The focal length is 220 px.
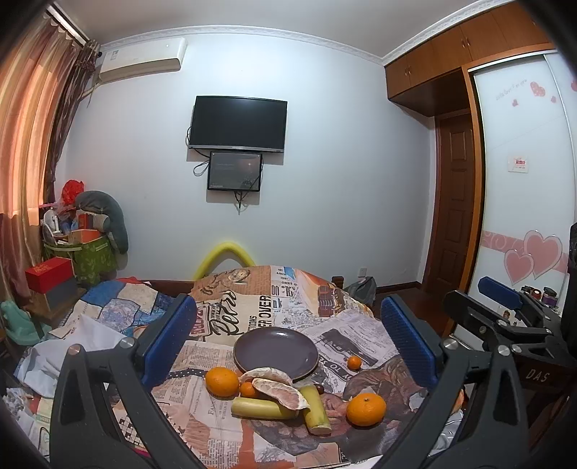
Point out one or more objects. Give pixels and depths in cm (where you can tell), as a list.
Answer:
- dark purple plate [275, 348]: 48.6 cm
- patchwork quilt [119, 307]: 76.1 cm
- green bag [94, 256]
- wardrobe [522, 180]
- newspaper-print cloth [252, 307]: 73.2 cm

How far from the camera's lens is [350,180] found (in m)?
1.87

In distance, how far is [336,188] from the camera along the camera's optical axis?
1855 millimetres

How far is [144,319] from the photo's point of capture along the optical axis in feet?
2.56

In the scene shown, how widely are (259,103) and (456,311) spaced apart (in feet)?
5.83

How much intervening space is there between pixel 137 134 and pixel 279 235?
1.49 meters

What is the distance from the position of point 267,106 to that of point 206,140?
53.2cm

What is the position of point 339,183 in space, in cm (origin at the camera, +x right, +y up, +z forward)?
(43.1, 42.6, 185.4)

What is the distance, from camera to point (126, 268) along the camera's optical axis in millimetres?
1508

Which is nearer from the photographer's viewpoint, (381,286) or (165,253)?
(165,253)

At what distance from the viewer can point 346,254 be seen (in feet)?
6.56

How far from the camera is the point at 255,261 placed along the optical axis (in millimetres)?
1793

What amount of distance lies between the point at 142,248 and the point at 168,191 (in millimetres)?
518

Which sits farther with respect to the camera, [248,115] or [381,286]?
[381,286]

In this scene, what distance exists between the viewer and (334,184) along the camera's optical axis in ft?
6.05

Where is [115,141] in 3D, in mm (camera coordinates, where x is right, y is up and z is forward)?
(-1445, 757, 1313)

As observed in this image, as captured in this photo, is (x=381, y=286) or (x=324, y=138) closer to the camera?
(x=324, y=138)

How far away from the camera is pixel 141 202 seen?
1.47 metres
